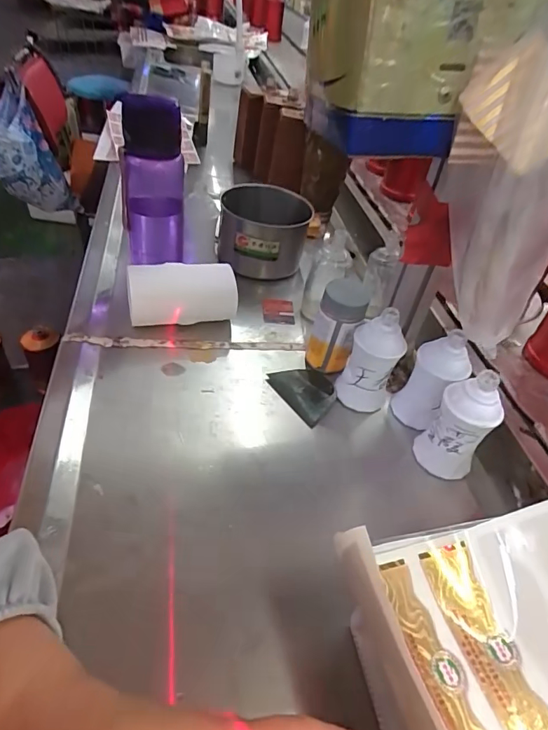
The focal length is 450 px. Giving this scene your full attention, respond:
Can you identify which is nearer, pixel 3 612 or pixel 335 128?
pixel 3 612

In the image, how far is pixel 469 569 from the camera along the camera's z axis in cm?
32.5

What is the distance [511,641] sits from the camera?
0.31 meters

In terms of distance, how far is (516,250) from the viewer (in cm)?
34.8

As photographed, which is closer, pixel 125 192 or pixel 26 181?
pixel 125 192

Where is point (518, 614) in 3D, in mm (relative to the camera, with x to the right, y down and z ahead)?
(171, 174, 318)

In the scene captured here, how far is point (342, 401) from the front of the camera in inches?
21.37

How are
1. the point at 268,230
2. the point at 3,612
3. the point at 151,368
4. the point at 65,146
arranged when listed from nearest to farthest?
1. the point at 3,612
2. the point at 151,368
3. the point at 268,230
4. the point at 65,146

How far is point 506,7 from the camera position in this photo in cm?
29.9

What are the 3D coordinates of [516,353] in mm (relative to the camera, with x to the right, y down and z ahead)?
(317, -15, 594)

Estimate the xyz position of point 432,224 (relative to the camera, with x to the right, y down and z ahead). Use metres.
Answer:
(0.159, -0.141, 0.456)

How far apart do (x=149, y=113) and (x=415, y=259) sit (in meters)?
0.34

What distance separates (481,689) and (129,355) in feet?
1.45

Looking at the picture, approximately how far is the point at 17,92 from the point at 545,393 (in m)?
1.29

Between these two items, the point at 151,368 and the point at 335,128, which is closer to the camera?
the point at 335,128

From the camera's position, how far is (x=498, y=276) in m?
0.36

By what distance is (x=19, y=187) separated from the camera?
1.18 meters

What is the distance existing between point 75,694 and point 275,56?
92.15 inches

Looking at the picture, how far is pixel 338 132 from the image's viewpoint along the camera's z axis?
362 mm

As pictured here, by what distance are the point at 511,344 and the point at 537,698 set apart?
0.41 m

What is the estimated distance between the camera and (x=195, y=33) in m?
1.93

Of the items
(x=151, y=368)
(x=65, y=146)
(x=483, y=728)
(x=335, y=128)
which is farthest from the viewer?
(x=65, y=146)

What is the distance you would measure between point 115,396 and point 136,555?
17.7 cm
